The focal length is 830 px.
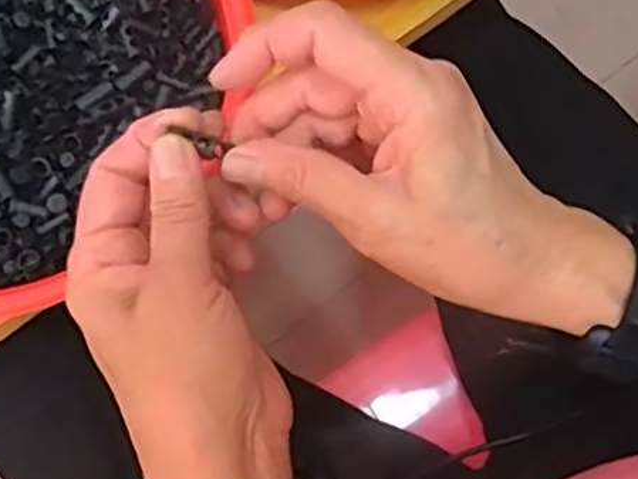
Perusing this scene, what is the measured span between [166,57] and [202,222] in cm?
14.0

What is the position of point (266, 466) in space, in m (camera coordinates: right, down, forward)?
(-0.017, 0.076, 0.285)

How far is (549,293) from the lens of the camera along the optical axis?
282mm

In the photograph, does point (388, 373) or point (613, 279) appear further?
point (388, 373)

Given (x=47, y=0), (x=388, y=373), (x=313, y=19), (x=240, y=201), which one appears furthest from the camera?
(x=388, y=373)

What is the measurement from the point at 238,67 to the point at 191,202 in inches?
1.93

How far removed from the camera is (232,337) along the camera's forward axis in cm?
27.6

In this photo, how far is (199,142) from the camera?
0.975 feet

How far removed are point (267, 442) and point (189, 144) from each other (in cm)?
10.5

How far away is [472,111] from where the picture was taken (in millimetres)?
273

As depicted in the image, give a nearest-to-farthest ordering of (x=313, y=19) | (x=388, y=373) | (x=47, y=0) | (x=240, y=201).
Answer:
(x=313, y=19) < (x=240, y=201) < (x=47, y=0) < (x=388, y=373)

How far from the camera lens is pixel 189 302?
0.271 metres

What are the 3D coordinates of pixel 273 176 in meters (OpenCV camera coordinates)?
(-0.015, -0.022, 0.290)

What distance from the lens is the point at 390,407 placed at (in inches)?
22.11

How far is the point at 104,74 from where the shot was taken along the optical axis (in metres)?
0.391

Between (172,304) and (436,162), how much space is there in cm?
9.7

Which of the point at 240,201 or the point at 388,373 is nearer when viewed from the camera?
the point at 240,201

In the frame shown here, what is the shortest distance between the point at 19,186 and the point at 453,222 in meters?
0.201

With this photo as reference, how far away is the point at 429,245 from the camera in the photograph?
27.6cm

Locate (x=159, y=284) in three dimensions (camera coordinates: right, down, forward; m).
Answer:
(-0.052, 0.015, 0.278)

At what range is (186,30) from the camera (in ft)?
1.354

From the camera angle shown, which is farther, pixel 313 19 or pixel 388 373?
pixel 388 373

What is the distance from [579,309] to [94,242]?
17.0cm
